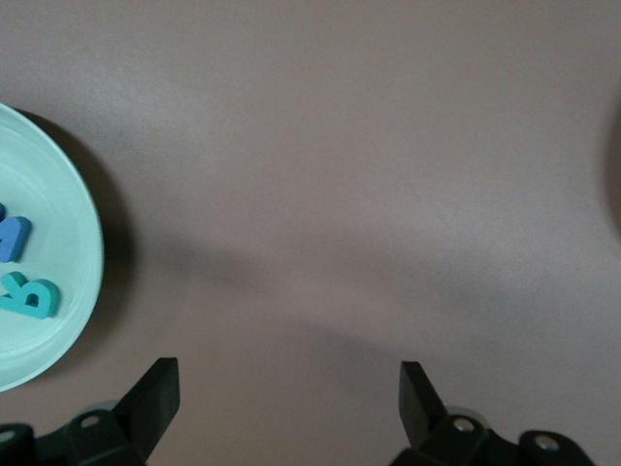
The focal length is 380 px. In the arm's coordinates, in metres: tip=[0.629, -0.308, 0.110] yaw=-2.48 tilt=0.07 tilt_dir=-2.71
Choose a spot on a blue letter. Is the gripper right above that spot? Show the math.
Blue letter: at (12, 238)
Going straight down, the gripper lands at: (289, 305)
Offset right in the picture ~ -0.184 m
Offset up in the picture ~ 0.056 m
Picture right, in the arm's axes = (cos(yaw), sin(yaw)) = (cos(-2.48), sin(-2.48)) = (-0.789, -0.614)
Picture up, in the arm's axes = (-sin(yaw), cos(yaw)) = (0.614, -0.789)
Move = offset right * picture right + offset up * picture up = -0.184 * (-0.789, -0.614) + 0.056 * (0.614, -0.789) = (0.180, 0.069) m
New position = tip + move = (0.629, -0.308) + (0.180, 0.069) = (0.809, -0.239) m
Length of the move = sqrt(0.180**2 + 0.069**2) = 0.193 m
Lined up (within 0.02 m)? 0.193 >= 0.02, so no
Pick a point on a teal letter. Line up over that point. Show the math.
Teal letter: at (24, 296)
Going straight down, the gripper lands at: (289, 305)
Offset right in the picture ~ -0.179 m
Offset up in the picture ~ 0.015 m
Picture right, in the arm's axes = (cos(yaw), sin(yaw)) = (cos(-2.48), sin(-2.48)) = (-0.789, -0.614)
Picture up, in the arm's axes = (-sin(yaw), cos(yaw)) = (0.614, -0.789)
Move = offset right * picture right + offset up * picture up = -0.179 * (-0.789, -0.614) + 0.015 * (0.614, -0.789) = (0.150, 0.098) m
New position = tip + move = (0.629, -0.308) + (0.150, 0.098) = (0.779, -0.210) m
Length of the move = sqrt(0.150**2 + 0.098**2) = 0.179 m
Already lined up (within 0.02 m)? 0.179 >= 0.02, so no
